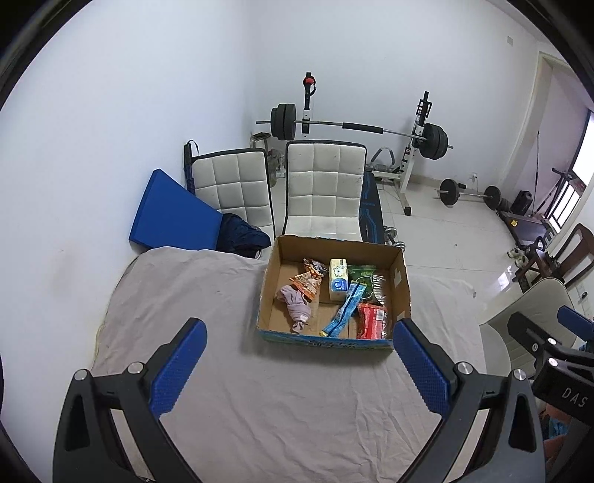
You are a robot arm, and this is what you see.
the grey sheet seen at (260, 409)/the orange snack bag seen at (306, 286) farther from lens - The orange snack bag.
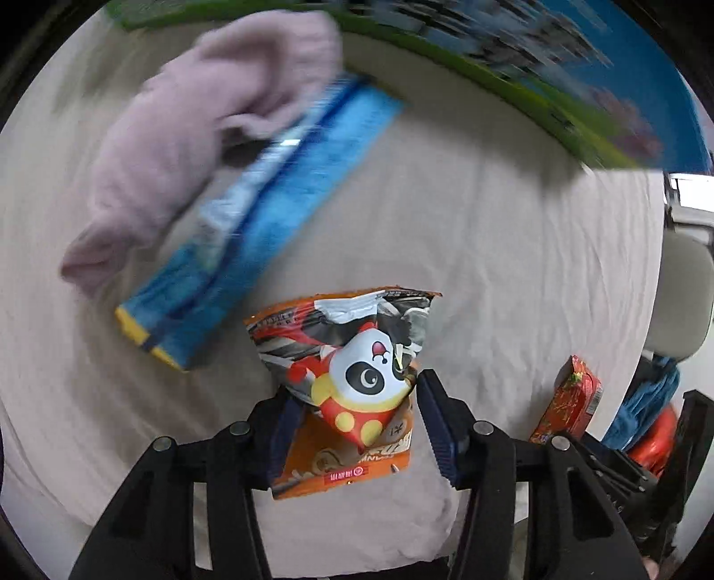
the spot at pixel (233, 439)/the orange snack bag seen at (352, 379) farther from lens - The orange snack bag seen at (352, 379).
